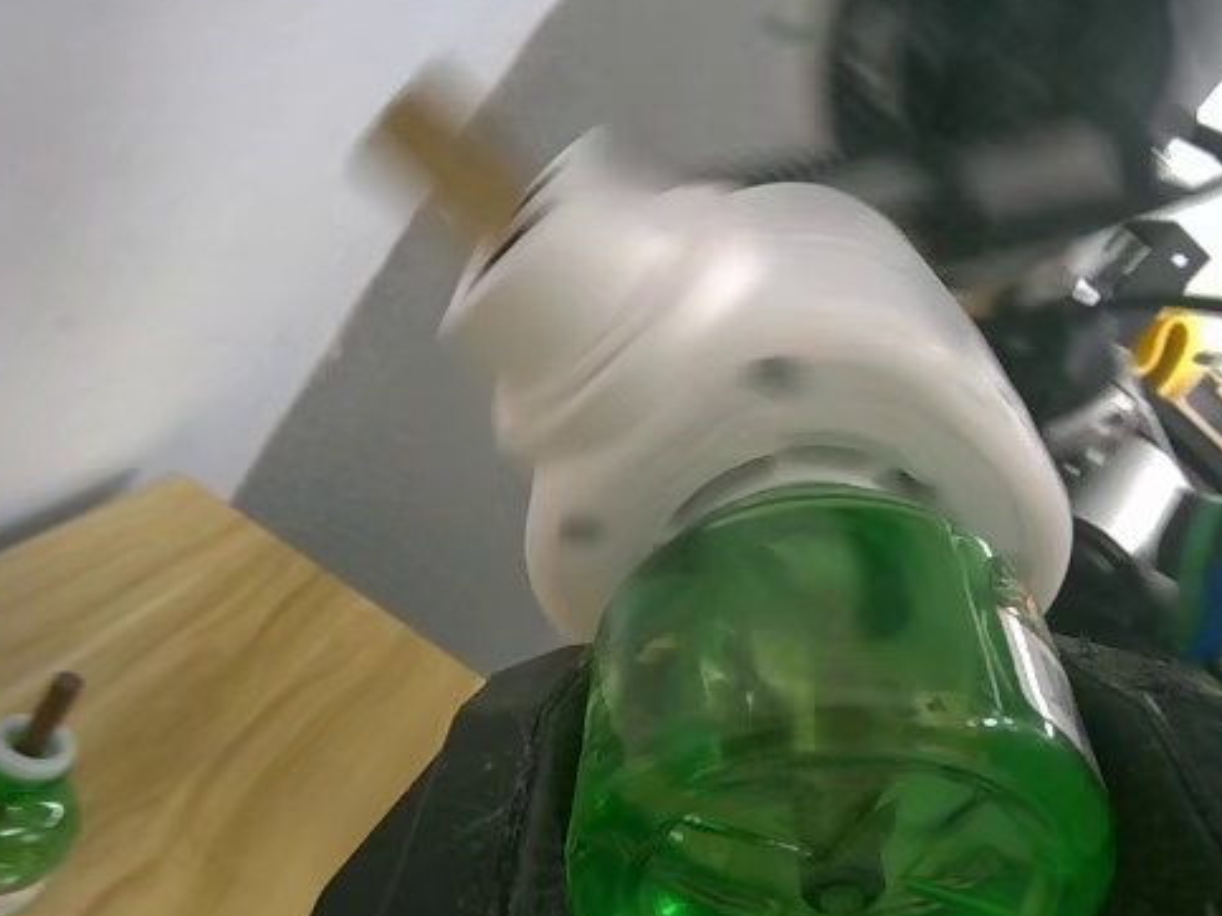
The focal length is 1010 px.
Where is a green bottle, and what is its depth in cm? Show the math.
Position in the image: (843, 818)
Endpoints: (583, 756), (1091, 756)
Size in the image = 1091 - 583 = 508 px
True size ≈ 3.7 cm
Depth = focal length * true size / size in the image = 1010 * 3.7 / 508 = 7.4 cm
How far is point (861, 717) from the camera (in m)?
0.069
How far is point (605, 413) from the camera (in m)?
0.097
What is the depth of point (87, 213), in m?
0.318
